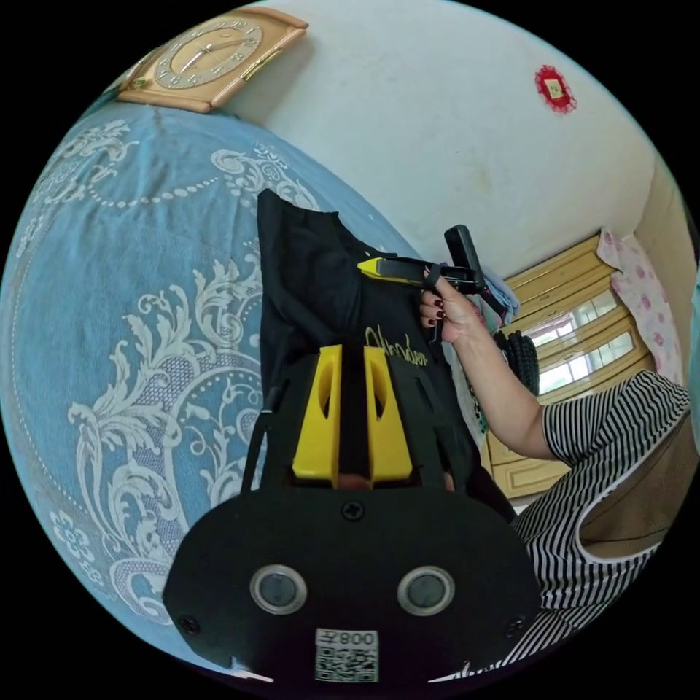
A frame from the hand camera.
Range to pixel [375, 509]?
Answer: 4.7 centimeters
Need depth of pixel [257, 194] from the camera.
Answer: 34.3 centimeters
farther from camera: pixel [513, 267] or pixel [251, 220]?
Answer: pixel [513, 267]
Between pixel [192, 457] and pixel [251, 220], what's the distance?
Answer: 39.3 centimeters
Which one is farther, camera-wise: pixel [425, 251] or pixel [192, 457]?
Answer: pixel [425, 251]
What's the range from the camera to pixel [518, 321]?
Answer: 186.7 centimeters
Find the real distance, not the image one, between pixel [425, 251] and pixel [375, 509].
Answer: 173.3 centimeters
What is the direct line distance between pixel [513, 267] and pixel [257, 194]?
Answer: 258.7 centimeters
